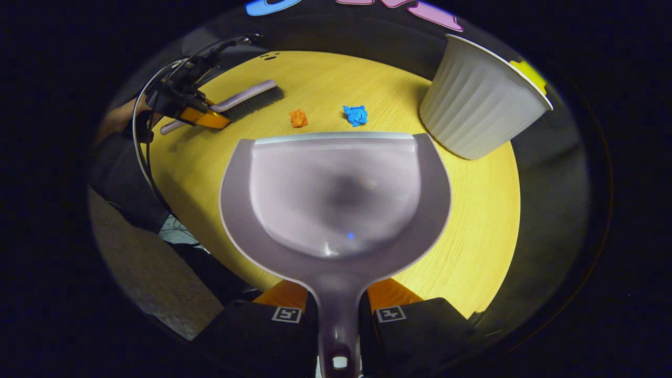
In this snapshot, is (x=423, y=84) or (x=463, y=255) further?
(x=423, y=84)

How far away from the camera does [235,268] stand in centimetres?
18.5

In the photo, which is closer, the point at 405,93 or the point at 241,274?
the point at 241,274

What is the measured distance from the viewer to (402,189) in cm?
16.0

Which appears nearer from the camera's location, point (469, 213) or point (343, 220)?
point (343, 220)

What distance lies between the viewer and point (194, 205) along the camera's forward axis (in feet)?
0.71

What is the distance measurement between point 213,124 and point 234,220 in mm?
263

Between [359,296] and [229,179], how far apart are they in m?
0.16

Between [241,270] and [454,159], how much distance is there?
16.44 inches

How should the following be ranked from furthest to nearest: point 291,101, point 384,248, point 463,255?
point 291,101
point 463,255
point 384,248

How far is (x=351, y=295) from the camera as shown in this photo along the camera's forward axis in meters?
0.09

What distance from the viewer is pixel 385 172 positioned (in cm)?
16.4

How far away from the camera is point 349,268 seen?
0.12 m

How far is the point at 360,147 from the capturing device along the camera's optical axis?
0.17 m

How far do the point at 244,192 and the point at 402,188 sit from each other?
160 mm

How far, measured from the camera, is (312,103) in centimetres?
29.4

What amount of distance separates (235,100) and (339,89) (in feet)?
0.74

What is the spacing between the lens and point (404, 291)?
8.8cm

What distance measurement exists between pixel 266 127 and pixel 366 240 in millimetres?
272

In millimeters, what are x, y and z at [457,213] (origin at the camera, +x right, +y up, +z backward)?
(199, -39, -225)

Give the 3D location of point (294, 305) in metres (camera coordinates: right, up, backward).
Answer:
(-0.025, -0.076, -0.077)

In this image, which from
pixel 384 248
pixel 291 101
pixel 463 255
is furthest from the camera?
pixel 291 101

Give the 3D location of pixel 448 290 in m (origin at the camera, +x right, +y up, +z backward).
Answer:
(0.177, -0.176, -0.181)
